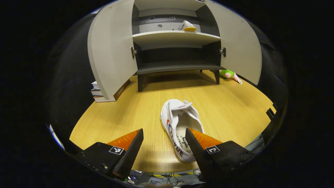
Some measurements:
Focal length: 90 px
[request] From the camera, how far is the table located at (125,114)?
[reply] 274 millimeters
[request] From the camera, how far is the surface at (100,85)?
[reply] 130 millimeters
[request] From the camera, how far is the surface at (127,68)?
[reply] 252 millimeters
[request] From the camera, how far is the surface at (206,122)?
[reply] 209 millimeters
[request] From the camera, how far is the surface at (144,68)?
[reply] 386 millimeters
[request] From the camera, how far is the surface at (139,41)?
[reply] 323 millimeters
